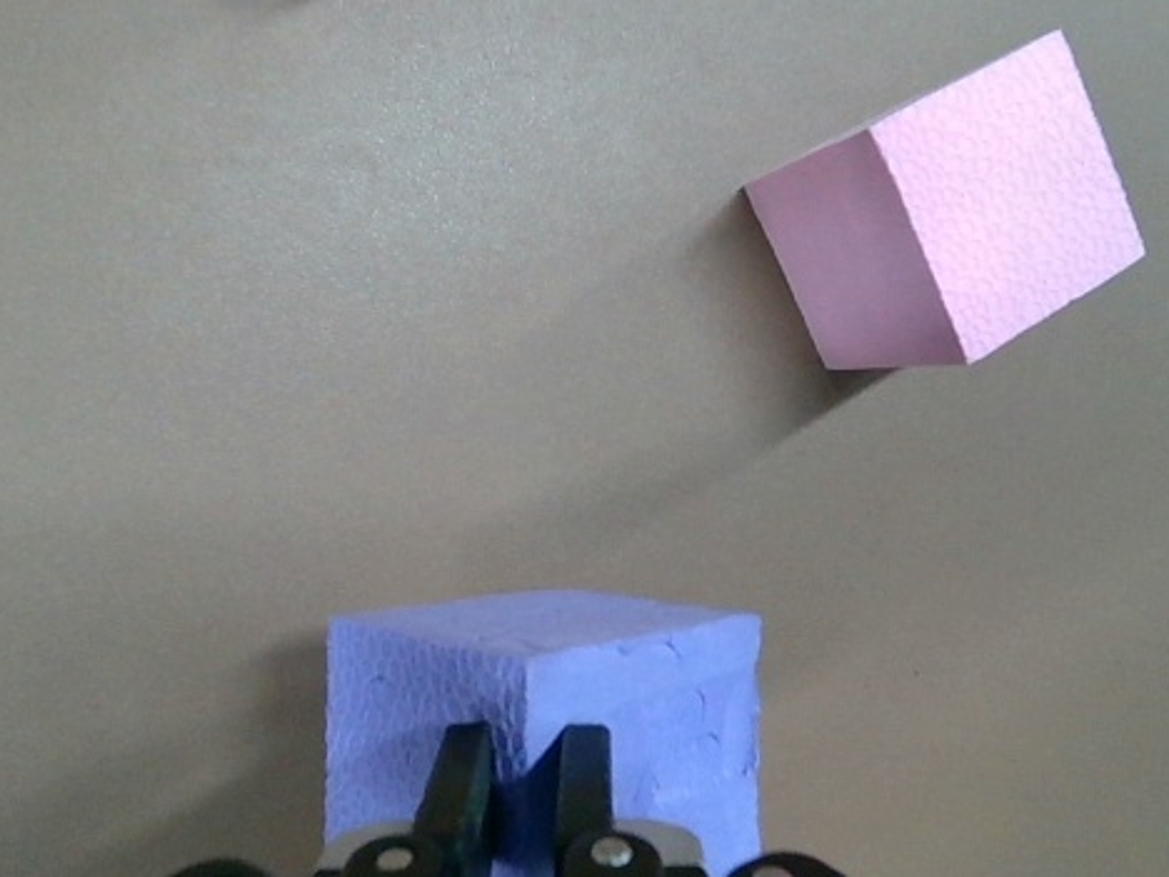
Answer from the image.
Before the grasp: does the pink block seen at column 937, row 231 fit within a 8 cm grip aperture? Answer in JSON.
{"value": true}
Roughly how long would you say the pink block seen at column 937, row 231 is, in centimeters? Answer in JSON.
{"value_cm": 8.3}
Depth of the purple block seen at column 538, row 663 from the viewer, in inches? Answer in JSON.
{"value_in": 6.0}
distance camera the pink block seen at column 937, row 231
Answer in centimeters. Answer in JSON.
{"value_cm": 21.6}
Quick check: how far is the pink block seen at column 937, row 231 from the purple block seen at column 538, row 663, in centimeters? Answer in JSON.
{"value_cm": 13.4}
